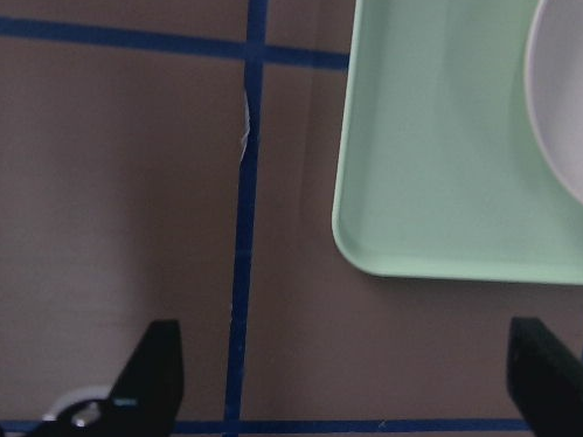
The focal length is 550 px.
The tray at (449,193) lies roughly 18 centimeters from the fingertips.
